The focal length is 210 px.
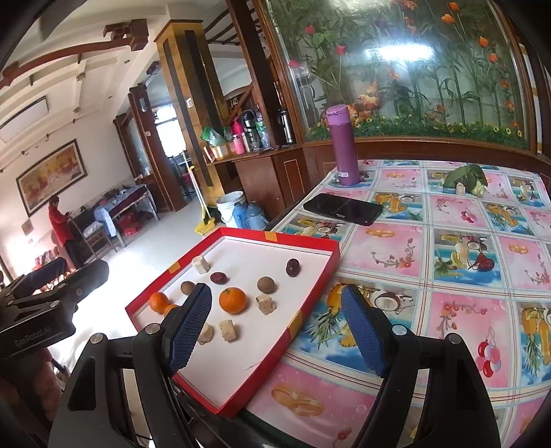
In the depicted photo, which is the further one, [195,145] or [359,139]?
[195,145]

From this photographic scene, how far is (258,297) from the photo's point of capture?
9.69 inches

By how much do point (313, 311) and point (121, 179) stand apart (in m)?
5.291

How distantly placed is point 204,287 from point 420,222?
390mm

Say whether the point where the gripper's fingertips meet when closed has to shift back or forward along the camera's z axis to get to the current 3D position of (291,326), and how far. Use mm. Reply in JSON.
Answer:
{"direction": "forward", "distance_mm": 67}

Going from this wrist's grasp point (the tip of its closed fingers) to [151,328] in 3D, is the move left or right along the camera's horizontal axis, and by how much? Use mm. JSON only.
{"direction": "left", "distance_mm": 51}

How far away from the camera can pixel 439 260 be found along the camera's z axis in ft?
0.798

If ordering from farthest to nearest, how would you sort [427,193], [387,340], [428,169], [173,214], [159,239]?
[173,214] → [159,239] → [428,169] → [427,193] → [387,340]

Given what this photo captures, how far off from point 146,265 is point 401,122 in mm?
2761

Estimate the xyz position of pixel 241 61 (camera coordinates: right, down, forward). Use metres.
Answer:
(-0.756, -3.902, 3.707)

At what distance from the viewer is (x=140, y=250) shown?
8.317 feet

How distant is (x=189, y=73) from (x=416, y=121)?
2.095 meters

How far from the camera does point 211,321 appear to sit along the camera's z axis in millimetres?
253

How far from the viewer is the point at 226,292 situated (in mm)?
252

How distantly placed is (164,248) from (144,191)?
5.123ft

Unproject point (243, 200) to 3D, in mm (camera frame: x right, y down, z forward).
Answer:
(-282, -277, 1977)

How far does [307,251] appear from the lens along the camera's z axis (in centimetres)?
33.3

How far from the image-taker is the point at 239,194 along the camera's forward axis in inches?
82.06

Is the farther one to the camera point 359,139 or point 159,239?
point 159,239

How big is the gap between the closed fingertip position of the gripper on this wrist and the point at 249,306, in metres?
0.153

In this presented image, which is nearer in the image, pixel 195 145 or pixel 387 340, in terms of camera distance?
pixel 387 340

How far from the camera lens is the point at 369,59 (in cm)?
91.7

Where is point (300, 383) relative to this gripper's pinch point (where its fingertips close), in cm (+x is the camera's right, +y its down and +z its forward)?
(2.5, 11.3, 3.7)

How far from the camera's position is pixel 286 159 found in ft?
5.078

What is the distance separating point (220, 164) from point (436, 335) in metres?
2.238

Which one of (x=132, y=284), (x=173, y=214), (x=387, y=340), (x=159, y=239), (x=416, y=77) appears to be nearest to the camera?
(x=387, y=340)

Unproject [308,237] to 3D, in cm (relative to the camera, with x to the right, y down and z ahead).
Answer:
(5.3, 1.1, 32.1)
